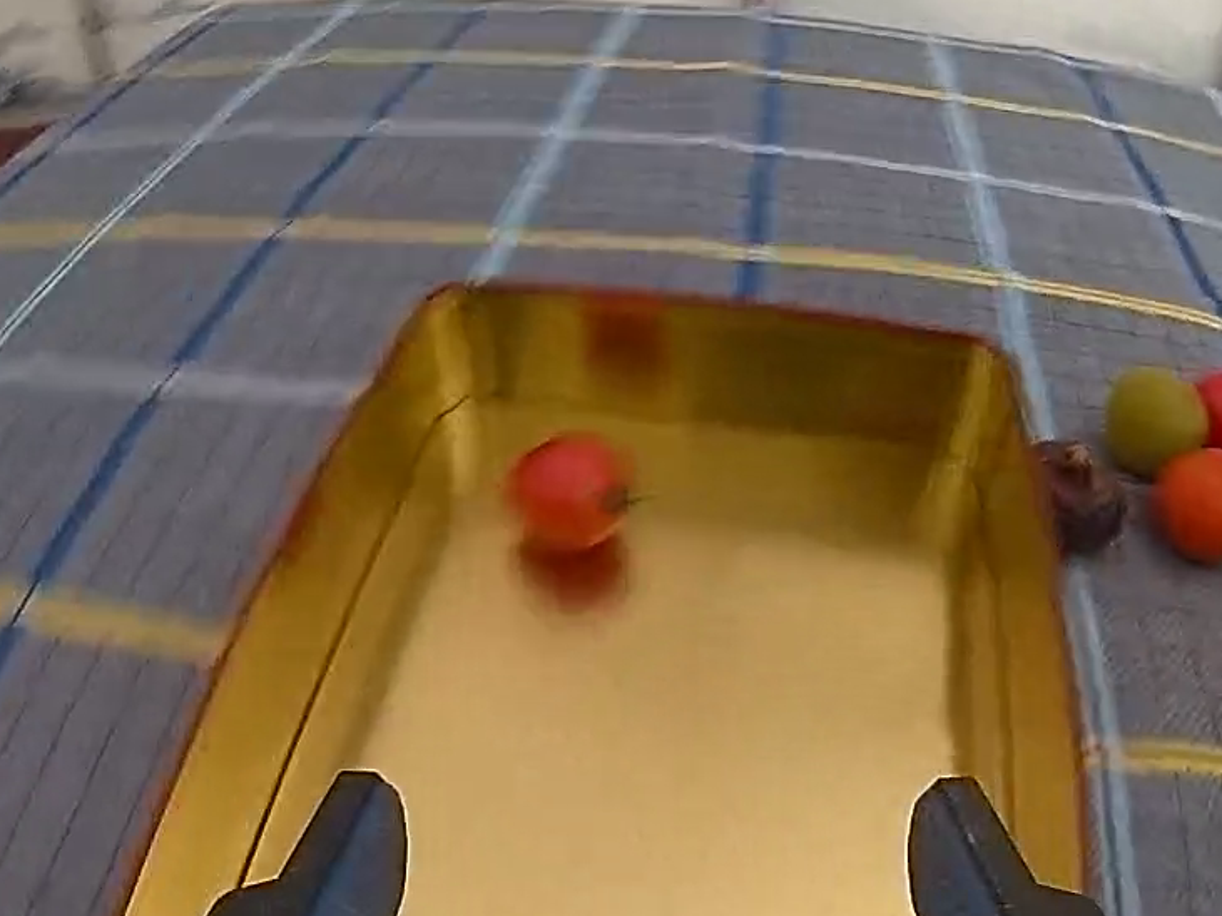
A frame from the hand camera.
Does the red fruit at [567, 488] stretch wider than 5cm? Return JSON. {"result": false}
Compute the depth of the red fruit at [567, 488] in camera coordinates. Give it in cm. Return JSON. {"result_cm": 27.4}
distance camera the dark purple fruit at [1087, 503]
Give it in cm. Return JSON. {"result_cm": 28.2}
